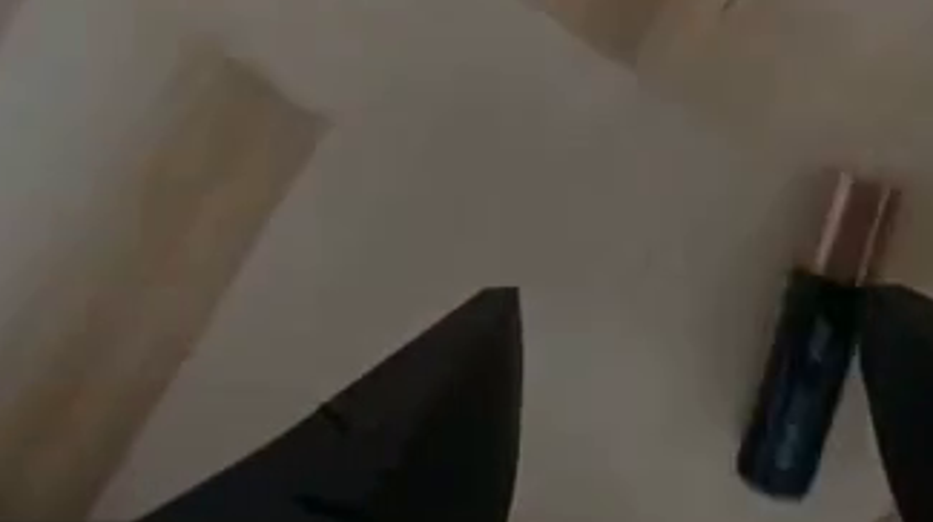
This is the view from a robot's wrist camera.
Prompt: how much left or right till im lined up with the copper-and-black battery at <816, 319>
A rough figure will do. Spell it out.
Response: Right eighteen millimetres.

Prompt: How far does the TCP still need to travel forward to reach the level of the copper-and-black battery at <816, 319>? A rough figure will do. Spell it out.
Response: Ten millimetres.

